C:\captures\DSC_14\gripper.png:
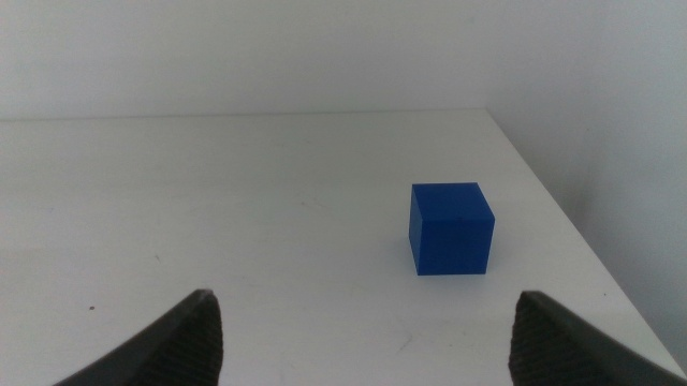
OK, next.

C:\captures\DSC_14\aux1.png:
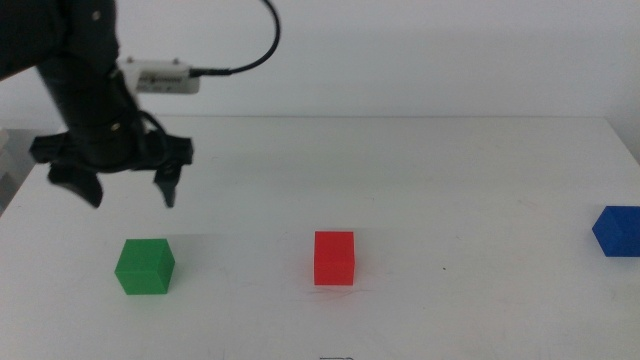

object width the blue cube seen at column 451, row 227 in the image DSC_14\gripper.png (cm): 6.4
